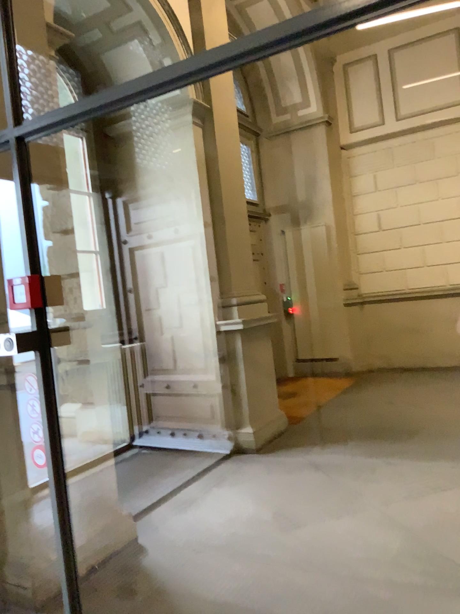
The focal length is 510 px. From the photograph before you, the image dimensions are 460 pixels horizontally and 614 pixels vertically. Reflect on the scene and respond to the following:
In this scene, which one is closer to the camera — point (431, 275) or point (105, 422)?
point (431, 275)

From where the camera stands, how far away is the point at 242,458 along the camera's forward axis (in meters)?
4.81

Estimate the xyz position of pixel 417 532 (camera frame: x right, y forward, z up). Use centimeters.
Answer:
(114, 313, -139)

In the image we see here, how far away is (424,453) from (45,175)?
3.77 meters

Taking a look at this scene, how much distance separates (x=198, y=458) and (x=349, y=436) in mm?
1482

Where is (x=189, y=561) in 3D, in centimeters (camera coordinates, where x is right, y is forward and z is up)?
(-25, 308, -154)

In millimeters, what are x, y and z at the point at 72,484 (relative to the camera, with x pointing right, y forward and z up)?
(-950, 3049, -1070)

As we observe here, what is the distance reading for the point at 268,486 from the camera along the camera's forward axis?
13.5 feet

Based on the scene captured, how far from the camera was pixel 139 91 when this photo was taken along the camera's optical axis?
71.2 inches

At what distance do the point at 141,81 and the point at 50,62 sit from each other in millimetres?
2023

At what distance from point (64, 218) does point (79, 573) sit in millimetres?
2201

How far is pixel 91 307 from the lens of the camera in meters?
3.35

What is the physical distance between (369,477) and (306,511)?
73cm

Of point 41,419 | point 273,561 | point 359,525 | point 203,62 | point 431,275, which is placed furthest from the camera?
point 359,525

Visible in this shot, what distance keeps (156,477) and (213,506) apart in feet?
2.81

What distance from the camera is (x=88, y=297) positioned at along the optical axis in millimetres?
3379

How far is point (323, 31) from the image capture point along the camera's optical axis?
1491 millimetres

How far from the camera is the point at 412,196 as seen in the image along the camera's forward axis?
1.46 m

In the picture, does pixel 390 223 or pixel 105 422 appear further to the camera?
pixel 105 422

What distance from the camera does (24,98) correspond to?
2.21 meters

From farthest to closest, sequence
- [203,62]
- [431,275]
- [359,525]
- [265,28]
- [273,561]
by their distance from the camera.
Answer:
[359,525] → [273,561] → [203,62] → [265,28] → [431,275]

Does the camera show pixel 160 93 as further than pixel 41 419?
No

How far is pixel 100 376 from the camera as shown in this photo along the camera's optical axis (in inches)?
131
